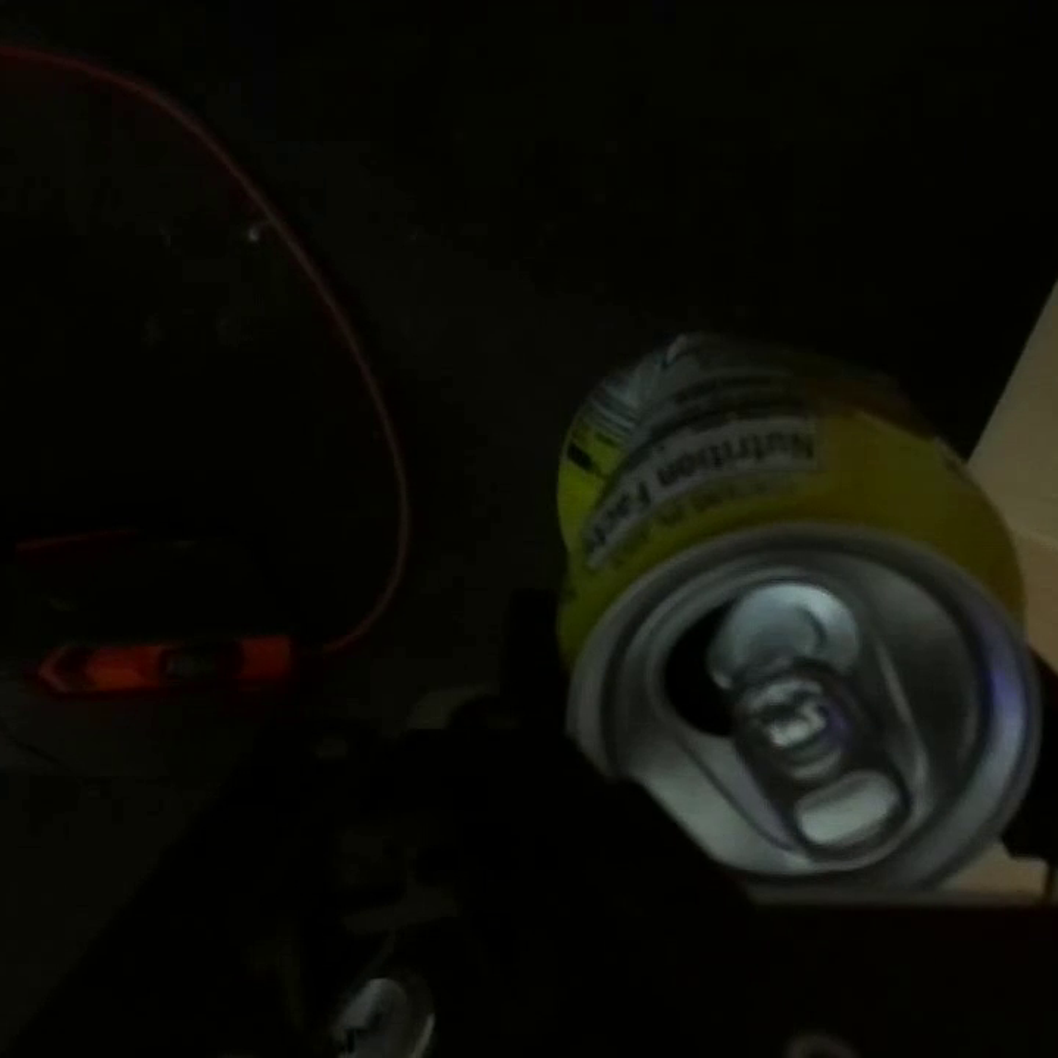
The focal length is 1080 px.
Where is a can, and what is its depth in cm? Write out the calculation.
Pixel: (797, 651)
Opposite edges: (560, 611), (1019, 611)
Size in the image = 1019 - 560 = 459 px
Real size: about 5.5 cm
Depth = focal length * real size / size in the image = 1080 * 5.5 / 459 = 12.9 cm
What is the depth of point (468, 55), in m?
0.288
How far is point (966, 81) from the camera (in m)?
0.310
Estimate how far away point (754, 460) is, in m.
0.134
